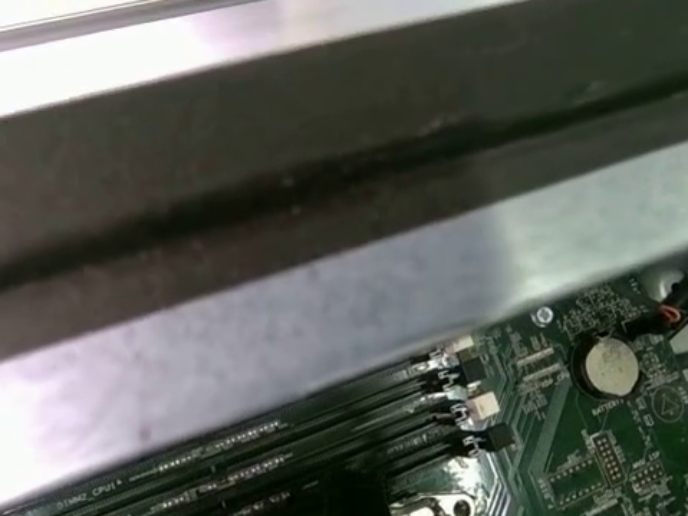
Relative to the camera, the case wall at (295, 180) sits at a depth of 0.031 metres.
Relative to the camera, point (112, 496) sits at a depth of 0.155 metres.
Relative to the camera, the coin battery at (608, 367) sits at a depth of 0.193 metres.
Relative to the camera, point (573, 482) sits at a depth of 0.187 metres.
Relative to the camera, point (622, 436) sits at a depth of 0.195 metres.
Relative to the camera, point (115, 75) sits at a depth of 0.209 metres.
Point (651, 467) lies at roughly 0.194 metres from the camera.
